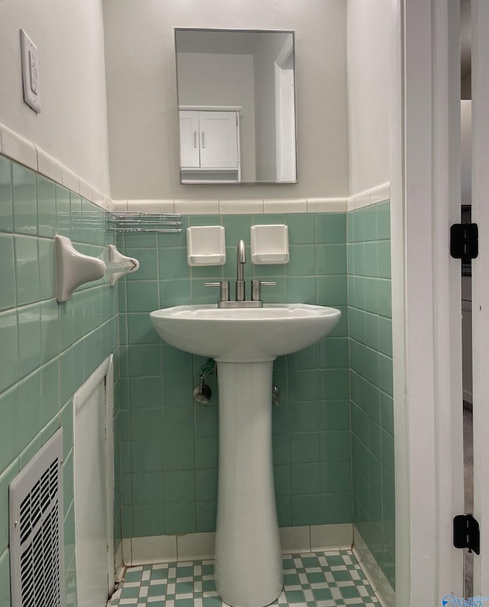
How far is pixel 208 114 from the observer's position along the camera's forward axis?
1.97 m

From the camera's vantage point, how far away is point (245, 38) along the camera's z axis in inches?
77.9

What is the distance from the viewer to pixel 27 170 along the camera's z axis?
0.95 meters

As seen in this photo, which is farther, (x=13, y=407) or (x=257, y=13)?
(x=257, y=13)

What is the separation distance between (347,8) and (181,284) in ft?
3.94

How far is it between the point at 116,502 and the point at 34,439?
3.69ft

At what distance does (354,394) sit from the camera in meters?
2.00

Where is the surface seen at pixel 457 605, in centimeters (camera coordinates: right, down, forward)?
(59, 84, 148)

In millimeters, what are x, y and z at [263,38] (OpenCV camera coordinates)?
(70, -984, 1979)

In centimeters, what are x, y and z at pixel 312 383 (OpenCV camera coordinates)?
(26, 31, 205)

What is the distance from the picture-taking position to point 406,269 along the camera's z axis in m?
1.47

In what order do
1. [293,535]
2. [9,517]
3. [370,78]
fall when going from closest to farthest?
[9,517]
[370,78]
[293,535]

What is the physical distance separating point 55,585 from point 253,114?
1617 millimetres

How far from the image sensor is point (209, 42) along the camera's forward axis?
1.97 metres

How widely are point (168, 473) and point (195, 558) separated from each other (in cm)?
34

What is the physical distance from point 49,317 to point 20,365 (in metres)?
0.19

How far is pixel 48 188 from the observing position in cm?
109

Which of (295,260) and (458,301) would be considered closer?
(458,301)

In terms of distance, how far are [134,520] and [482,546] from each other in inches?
47.6

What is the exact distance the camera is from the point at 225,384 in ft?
5.68

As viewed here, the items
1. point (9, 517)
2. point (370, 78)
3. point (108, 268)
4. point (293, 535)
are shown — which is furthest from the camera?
point (293, 535)

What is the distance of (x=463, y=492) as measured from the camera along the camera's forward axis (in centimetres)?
149

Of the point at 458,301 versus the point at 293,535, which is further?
the point at 293,535
